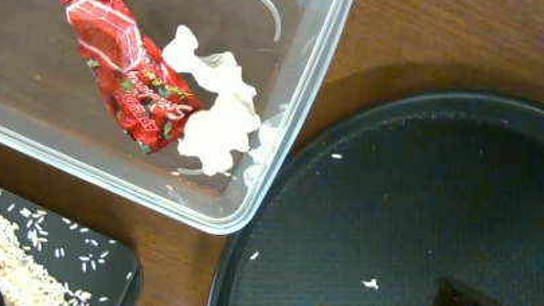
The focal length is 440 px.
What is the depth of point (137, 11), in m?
0.32
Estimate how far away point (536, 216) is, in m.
0.33
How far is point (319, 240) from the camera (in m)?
0.32
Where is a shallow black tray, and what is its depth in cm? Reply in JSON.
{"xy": [460, 185], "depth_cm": 32.6}
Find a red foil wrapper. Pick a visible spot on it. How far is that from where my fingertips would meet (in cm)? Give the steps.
Where the fingertips would meet: pixel (217, 303), depth ≈ 9.5 cm
Red foil wrapper: pixel (153, 102), depth ≈ 31.2 cm
Forward = object depth - fingertip depth = 31.2 - 9.5 = 21.7 cm
Right of the fingertips ≈ -4.7 cm
Down from the fingertips ≈ -6.7 cm
Distance = √(forward² + right² + down²) = √(21.7² + (-4.7)² + (-6.7)²) = 23.2 cm
